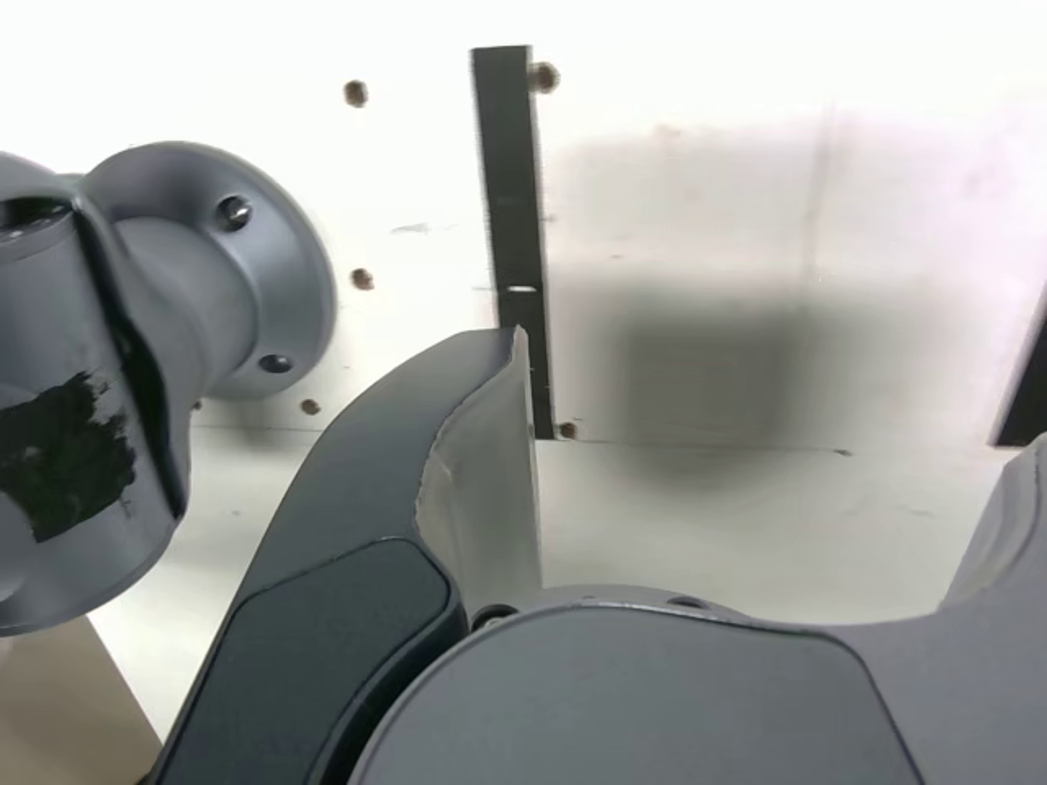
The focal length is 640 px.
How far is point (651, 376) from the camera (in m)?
0.251
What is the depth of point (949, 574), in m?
0.278
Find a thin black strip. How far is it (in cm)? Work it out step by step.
Position in the image: (511, 229)
Edges: (490, 246), (542, 241)
Size in the image = √((542 - 490)² + (246 - 241)²) = 52 px
Actual size ≈ 1.9 cm
Distance from the camera = focal length · actual size / size in the image = 640 · 1.9 / 52 = 23.4 cm
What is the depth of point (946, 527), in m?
0.266
